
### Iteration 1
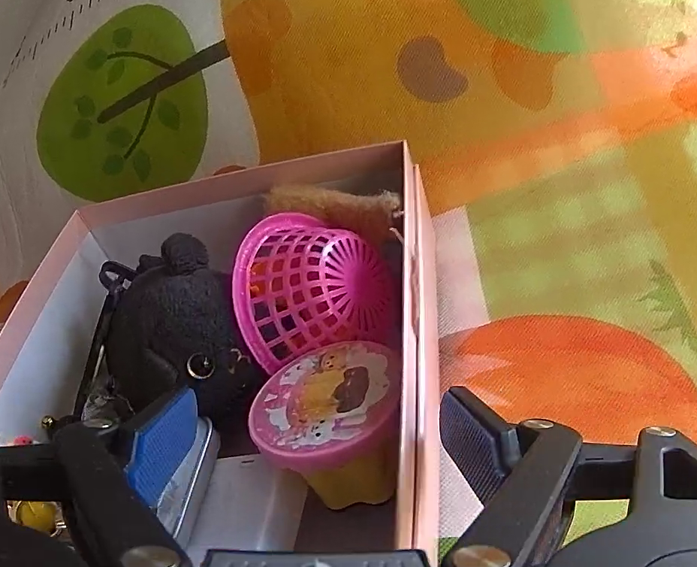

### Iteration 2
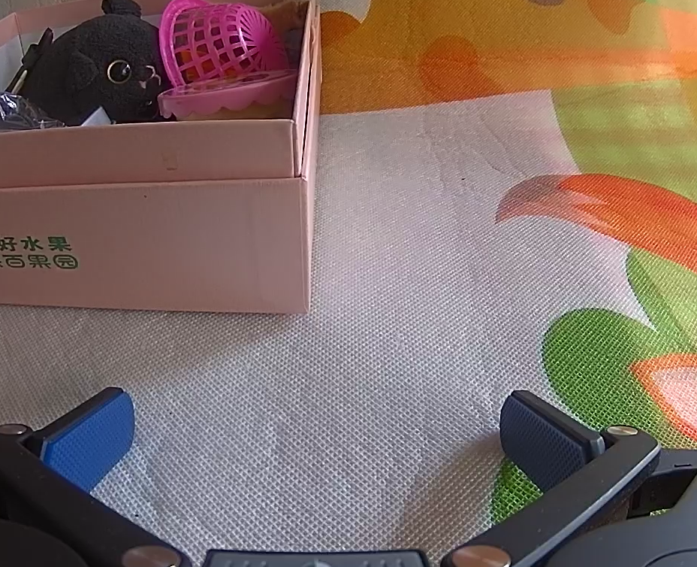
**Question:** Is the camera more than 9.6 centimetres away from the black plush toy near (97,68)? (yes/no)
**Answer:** yes

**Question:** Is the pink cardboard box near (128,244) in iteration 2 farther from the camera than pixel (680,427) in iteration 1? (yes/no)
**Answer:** no

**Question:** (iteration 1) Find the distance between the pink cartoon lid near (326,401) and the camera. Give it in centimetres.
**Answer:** approximately 16.8 centimetres

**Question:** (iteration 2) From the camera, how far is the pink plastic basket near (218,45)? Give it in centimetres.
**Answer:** approximately 22.3 centimetres

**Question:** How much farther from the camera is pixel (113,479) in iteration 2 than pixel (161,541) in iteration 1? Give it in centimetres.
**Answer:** 7.5 centimetres

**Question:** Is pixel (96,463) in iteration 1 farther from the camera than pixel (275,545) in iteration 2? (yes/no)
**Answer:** no

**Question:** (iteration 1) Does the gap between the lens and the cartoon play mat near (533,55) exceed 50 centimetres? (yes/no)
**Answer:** no

